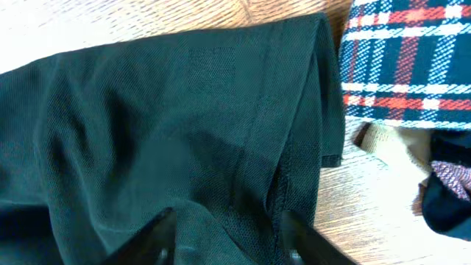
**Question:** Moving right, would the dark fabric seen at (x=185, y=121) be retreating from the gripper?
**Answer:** nope

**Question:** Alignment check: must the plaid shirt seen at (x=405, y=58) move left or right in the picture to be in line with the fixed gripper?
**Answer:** left

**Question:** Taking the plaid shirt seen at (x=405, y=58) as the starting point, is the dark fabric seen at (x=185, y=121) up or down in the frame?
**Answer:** down

